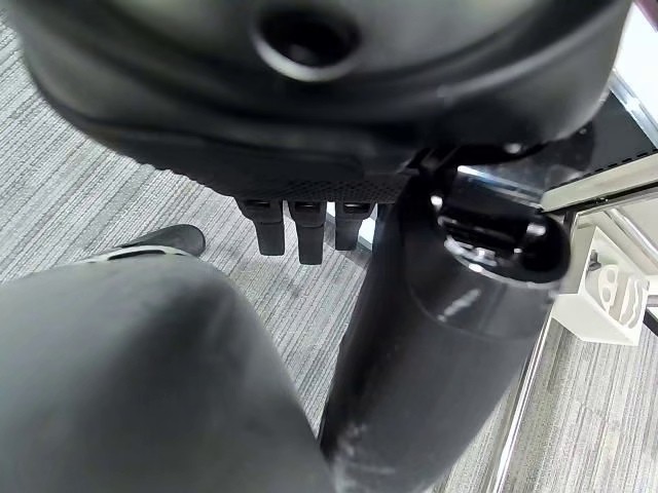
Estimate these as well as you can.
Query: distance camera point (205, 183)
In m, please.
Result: 0.076 meters or so.
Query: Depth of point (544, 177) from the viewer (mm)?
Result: Roughly 61 millimeters from the viewpoint.
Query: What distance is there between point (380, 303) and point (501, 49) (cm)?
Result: Somewhere around 5.2 centimeters.
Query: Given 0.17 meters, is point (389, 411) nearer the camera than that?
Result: Yes.
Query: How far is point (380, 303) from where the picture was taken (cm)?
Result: Roughly 7.5 centimeters.
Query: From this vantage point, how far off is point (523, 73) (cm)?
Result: Its depth is about 4.4 centimeters.
